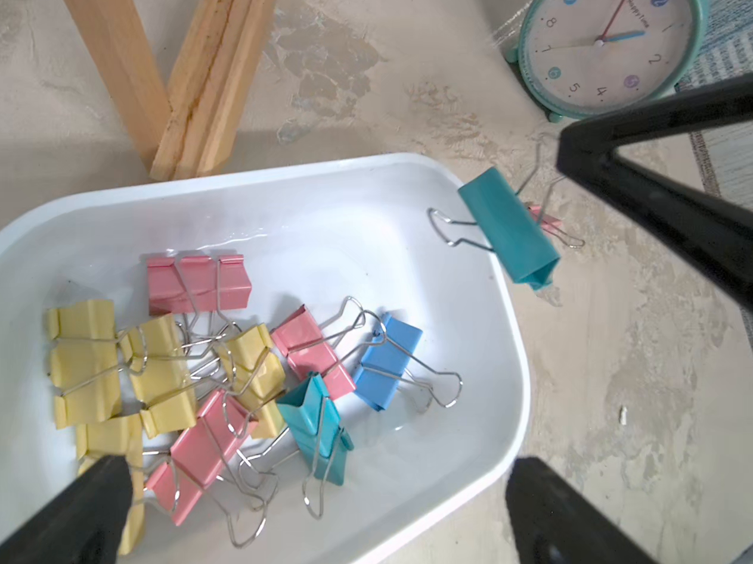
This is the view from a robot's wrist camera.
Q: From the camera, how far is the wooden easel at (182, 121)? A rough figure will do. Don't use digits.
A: eighteen centimetres
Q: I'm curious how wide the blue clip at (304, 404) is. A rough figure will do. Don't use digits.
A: three centimetres
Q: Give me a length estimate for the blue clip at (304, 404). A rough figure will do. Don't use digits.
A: five centimetres
